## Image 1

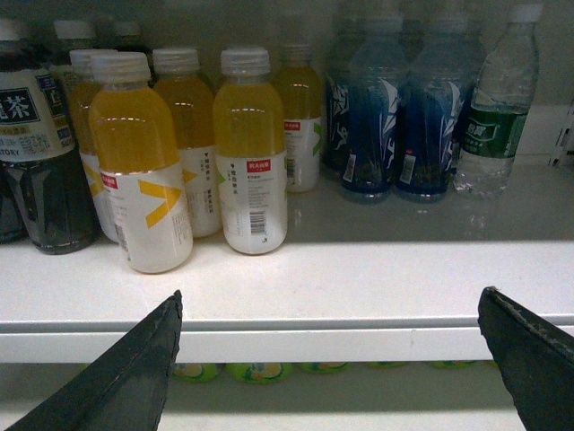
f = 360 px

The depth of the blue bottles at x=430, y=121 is 421 mm.
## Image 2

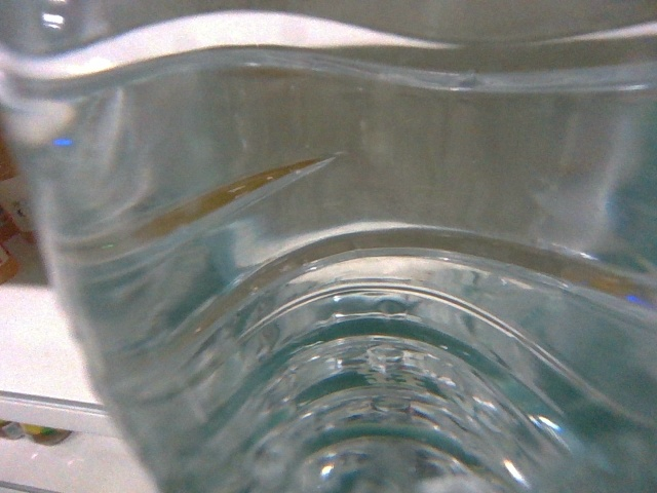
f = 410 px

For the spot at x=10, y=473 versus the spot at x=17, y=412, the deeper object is the spot at x=10, y=473.
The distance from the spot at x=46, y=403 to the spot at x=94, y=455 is 337 mm.
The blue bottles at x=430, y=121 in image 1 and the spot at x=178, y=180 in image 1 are 295 mm apart.
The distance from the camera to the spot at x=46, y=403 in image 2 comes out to 374 mm.
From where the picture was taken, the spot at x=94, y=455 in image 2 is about 635 mm away.
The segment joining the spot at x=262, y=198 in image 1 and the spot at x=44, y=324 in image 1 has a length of 209 mm.
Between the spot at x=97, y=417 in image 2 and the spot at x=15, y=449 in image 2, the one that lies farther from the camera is the spot at x=15, y=449 in image 2.
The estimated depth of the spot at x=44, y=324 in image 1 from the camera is 288 mm.
